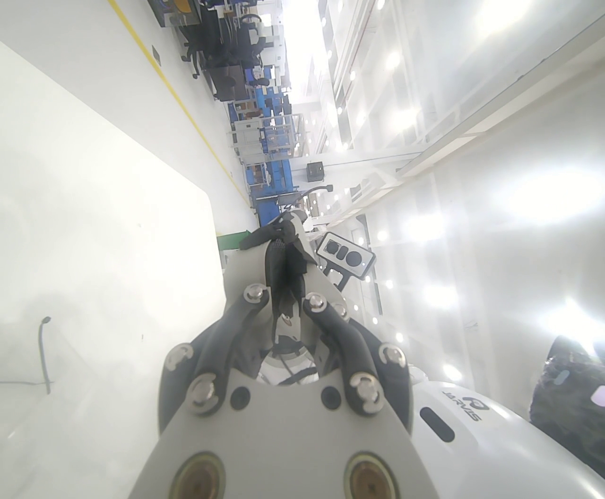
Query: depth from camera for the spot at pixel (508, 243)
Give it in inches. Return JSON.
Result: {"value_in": 133.9}
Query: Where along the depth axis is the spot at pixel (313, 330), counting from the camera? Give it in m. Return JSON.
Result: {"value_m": 0.089}
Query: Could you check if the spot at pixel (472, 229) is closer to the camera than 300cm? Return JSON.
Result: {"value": false}
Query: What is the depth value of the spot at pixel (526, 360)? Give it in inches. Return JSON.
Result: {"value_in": 128.0}
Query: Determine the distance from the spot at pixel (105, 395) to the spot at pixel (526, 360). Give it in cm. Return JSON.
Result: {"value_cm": 512.0}
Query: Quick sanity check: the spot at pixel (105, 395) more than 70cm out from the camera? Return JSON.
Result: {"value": false}
